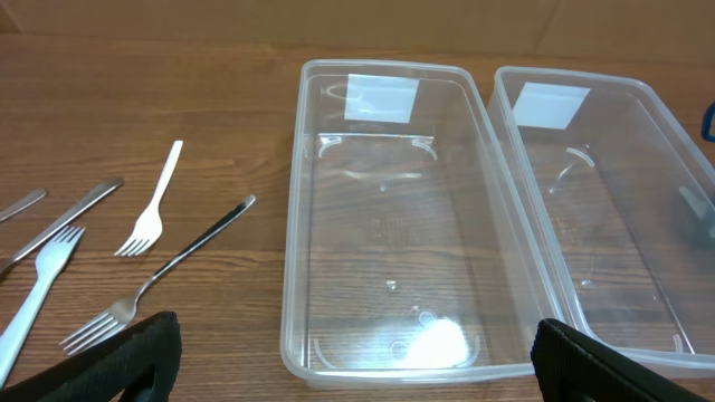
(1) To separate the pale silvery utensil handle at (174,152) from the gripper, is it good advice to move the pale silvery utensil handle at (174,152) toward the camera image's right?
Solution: no
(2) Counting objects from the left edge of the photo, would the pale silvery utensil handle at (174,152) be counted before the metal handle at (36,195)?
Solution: no
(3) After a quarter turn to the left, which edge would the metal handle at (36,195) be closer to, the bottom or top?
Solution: bottom
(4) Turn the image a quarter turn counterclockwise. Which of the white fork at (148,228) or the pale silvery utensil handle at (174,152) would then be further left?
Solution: the pale silvery utensil handle
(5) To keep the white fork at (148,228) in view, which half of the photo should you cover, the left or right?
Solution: right
